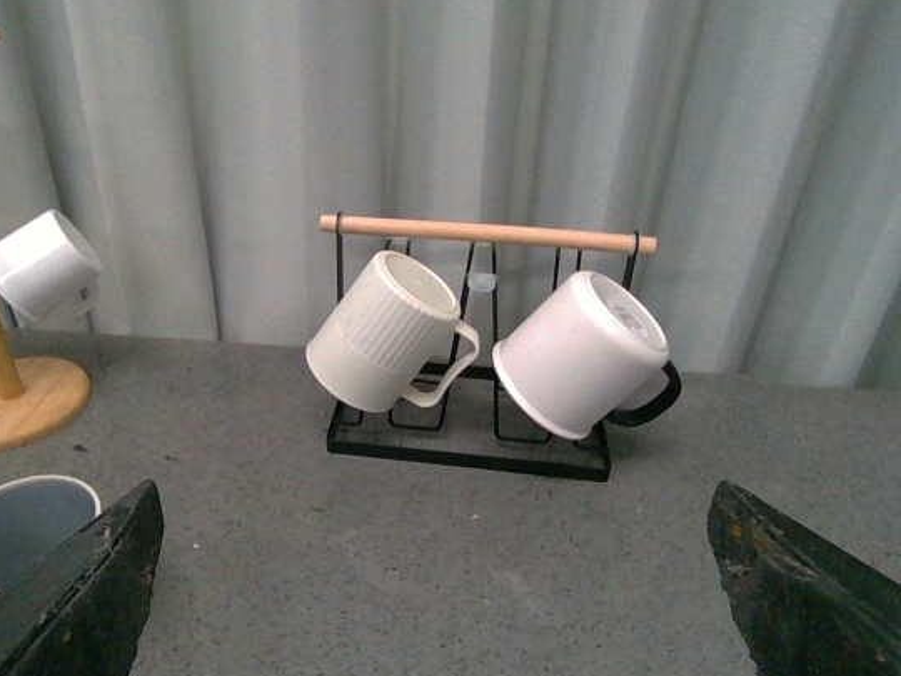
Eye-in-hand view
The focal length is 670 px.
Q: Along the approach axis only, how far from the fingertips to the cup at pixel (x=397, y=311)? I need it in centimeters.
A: Something like 32.9 cm.
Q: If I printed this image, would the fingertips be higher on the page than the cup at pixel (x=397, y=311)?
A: No.
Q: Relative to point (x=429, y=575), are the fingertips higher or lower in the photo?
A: In the photo, the fingertips appear higher than point (x=429, y=575).
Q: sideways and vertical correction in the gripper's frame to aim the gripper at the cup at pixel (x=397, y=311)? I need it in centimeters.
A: Move the gripper 1.1 cm right and 13.5 cm down.
